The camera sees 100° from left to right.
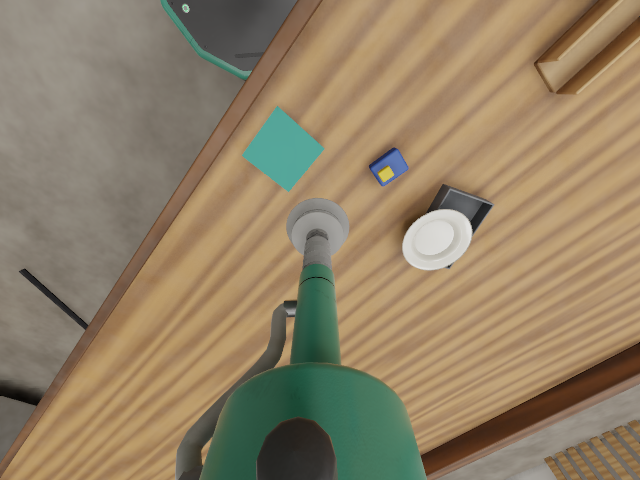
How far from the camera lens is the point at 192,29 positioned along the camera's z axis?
2.660 ft

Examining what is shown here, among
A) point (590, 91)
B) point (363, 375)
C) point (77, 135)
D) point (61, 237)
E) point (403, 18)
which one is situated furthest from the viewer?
point (61, 237)

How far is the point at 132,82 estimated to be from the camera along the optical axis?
1.076 meters

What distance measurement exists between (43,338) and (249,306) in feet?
6.760

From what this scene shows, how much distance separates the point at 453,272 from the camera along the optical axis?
54.8cm

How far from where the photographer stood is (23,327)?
166.6 cm

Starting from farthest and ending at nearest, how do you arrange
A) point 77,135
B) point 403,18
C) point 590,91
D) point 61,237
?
point 61,237, point 77,135, point 590,91, point 403,18

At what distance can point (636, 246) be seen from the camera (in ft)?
1.779

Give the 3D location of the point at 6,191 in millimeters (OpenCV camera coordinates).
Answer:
(-1474, -228, 1257)

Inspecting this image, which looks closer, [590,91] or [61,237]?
[590,91]

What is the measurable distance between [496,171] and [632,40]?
0.200 m

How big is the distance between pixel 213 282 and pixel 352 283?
277 millimetres

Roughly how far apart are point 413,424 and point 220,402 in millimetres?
977

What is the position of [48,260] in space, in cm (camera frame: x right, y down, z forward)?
(-147.0, 11.1, 144.7)

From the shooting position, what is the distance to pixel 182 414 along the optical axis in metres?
0.738

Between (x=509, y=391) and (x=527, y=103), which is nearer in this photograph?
(x=527, y=103)

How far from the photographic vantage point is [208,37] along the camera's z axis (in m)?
0.822

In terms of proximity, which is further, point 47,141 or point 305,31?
point 47,141

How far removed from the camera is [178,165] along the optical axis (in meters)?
1.243

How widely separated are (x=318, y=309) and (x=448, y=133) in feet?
1.363

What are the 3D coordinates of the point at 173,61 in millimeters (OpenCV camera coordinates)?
(-576, -701, 1050)

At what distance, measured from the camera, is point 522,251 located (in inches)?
20.95

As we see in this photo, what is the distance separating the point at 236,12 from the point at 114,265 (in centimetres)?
139.4
